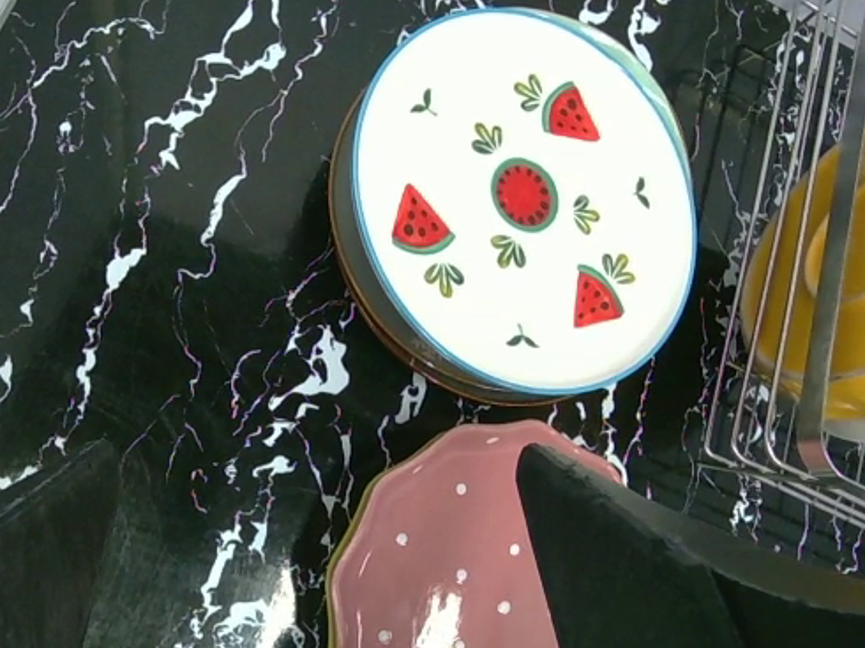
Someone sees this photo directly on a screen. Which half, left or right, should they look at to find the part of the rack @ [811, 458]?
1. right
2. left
1

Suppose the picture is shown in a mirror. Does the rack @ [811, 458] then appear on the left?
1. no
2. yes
2

